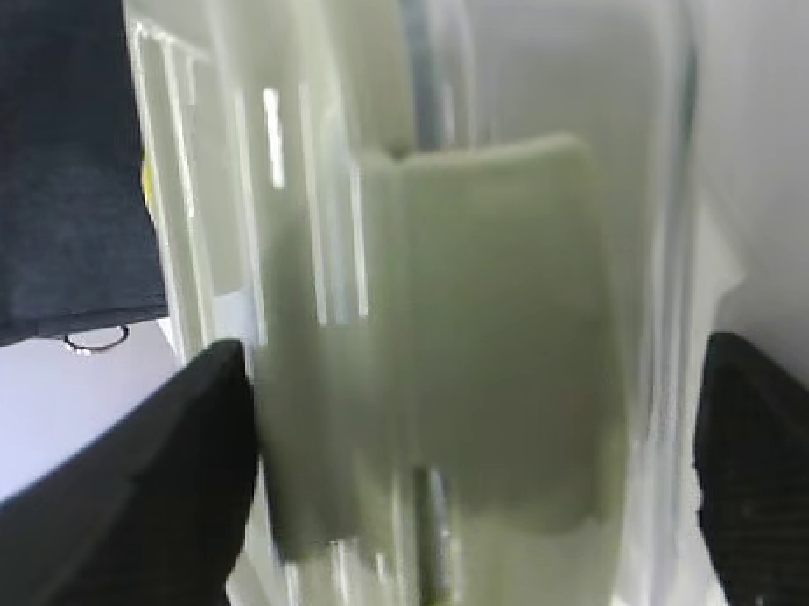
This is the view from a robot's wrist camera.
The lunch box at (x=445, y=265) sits 4.4 centimeters from the gripper's fingertips.
